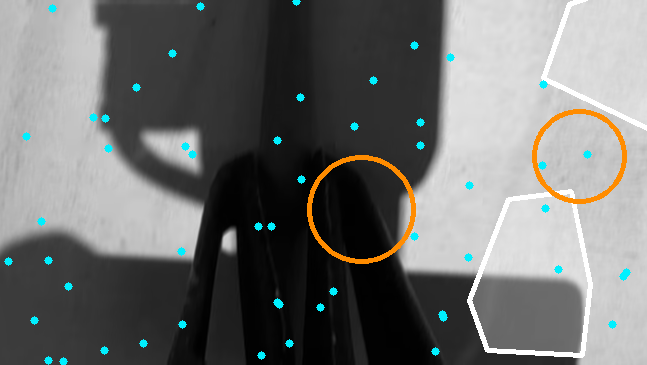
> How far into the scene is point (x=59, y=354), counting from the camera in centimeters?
13.6cm
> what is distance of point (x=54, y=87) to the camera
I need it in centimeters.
12.2cm
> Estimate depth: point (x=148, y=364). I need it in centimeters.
13.8cm
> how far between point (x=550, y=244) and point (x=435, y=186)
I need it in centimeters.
2.7cm
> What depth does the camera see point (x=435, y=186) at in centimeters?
13.3cm
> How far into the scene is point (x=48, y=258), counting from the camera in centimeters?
13.0cm
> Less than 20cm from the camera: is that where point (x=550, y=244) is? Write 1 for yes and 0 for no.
1
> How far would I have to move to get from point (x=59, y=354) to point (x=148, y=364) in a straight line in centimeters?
2.0cm
